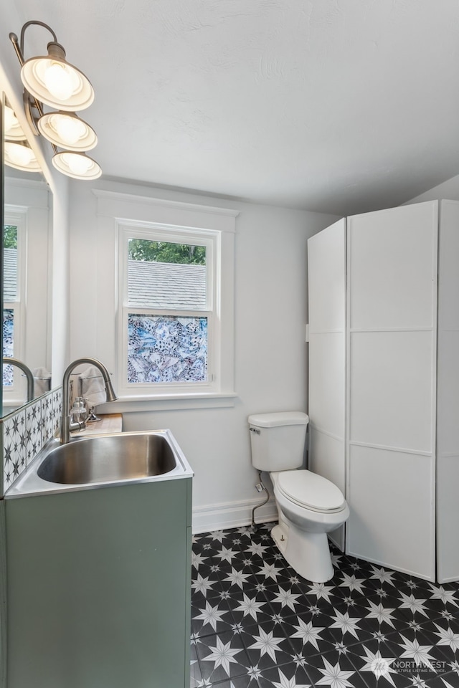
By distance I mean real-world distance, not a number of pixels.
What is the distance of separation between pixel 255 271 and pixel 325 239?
0.56 m

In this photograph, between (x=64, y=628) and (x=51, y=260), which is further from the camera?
(x=51, y=260)

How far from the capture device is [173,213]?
2.29 m

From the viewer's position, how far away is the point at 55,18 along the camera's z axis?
110cm

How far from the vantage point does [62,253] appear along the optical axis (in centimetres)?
183

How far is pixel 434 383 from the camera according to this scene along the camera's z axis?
1834 millimetres

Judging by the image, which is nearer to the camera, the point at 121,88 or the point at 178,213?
the point at 121,88

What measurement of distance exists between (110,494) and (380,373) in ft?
5.44

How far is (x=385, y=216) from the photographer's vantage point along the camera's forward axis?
1.97m

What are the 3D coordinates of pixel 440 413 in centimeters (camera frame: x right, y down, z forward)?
(120, 40, 184)

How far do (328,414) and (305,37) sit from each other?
2.00m

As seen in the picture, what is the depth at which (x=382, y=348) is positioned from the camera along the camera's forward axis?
1988 millimetres

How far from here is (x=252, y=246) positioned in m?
2.50

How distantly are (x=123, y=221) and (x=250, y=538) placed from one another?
93.3 inches

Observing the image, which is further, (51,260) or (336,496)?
(336,496)

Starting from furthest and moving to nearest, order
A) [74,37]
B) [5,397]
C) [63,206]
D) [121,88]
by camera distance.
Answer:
1. [63,206]
2. [121,88]
3. [74,37]
4. [5,397]

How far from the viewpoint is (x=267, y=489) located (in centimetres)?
246

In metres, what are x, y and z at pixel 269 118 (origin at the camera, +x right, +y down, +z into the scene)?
(0.19, -1.10, 1.57)

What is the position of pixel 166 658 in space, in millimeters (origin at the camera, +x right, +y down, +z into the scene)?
(-214, 1072, 1097)

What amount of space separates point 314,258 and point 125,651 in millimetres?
2413

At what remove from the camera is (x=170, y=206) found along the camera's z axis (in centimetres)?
227

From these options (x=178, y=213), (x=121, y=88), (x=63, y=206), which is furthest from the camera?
(x=178, y=213)

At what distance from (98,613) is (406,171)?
2.71 m
